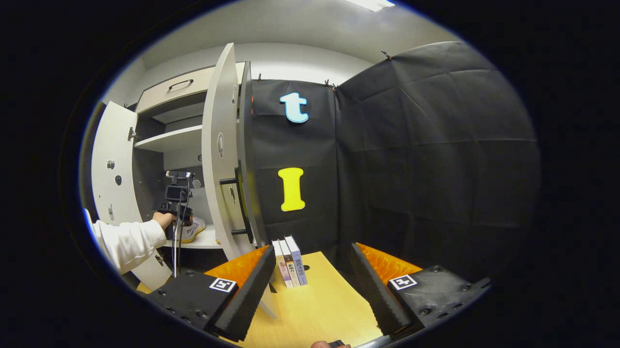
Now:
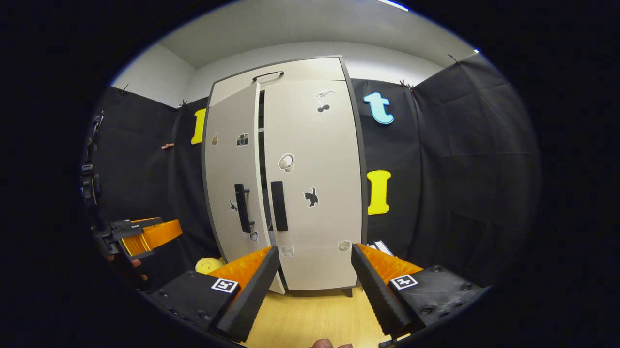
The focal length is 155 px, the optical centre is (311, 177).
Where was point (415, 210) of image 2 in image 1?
[334, 205]
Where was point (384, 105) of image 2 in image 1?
[301, 105]
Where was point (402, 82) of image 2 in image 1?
[326, 82]
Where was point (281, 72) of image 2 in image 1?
[191, 80]
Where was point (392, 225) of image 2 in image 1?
[310, 221]
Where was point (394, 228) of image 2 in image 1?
[313, 224]
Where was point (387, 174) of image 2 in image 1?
[300, 171]
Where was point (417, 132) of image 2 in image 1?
[334, 129]
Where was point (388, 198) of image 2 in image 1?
[302, 194]
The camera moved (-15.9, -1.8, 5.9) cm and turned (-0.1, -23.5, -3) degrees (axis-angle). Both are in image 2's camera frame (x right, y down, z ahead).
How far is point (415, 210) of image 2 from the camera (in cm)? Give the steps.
Same point in image 1: (334, 205)
Lens distortion: too large to triangulate
Depth ≈ 97.1 cm
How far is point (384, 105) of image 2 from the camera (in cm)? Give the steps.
Same point in image 1: (301, 105)
Lens distortion: too large to triangulate
Depth ≈ 97.4 cm
